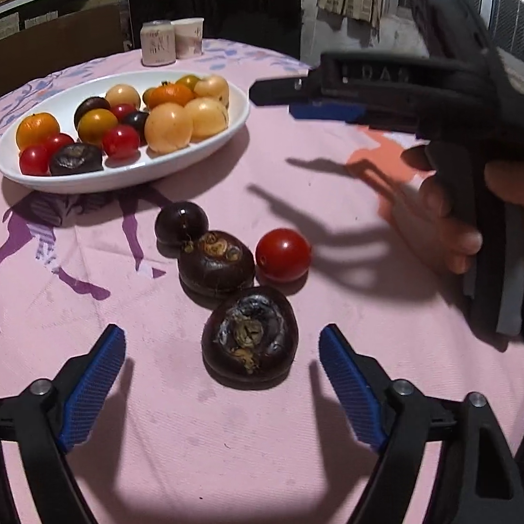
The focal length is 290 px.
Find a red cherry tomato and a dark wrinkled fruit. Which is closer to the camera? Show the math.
Red cherry tomato: pixel (284, 252), depth ≈ 14.6 cm
Dark wrinkled fruit: pixel (250, 337), depth ≈ 12.0 cm
Compare the depths: 12.0 < 14.6
Closer: dark wrinkled fruit
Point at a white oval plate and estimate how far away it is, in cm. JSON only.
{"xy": [145, 169], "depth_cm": 17.6}
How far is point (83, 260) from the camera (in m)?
0.169
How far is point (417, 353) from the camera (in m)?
0.129
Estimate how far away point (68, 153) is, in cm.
19.4
